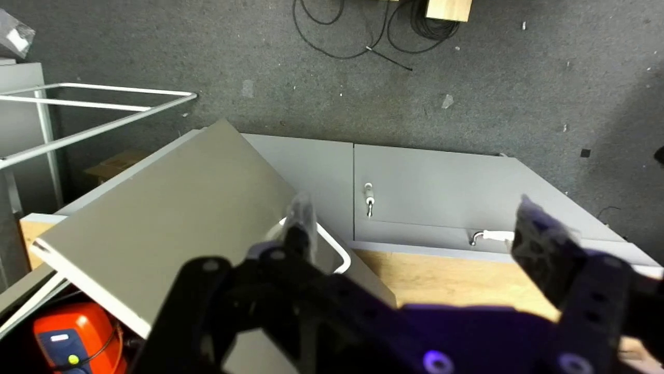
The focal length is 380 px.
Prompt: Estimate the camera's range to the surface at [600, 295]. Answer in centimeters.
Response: It's about 9.2cm away.

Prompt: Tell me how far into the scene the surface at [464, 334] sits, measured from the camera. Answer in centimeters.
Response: I'd estimate 8.8cm.

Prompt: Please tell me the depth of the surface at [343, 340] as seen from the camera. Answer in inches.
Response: The camera is 3.3in from the surface at [343, 340].

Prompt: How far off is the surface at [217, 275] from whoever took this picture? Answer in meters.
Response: Depth: 0.106m.

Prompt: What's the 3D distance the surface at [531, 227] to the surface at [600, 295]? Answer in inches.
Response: Roughly 2.2in.

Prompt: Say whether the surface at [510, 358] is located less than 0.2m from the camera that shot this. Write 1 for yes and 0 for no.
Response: 1

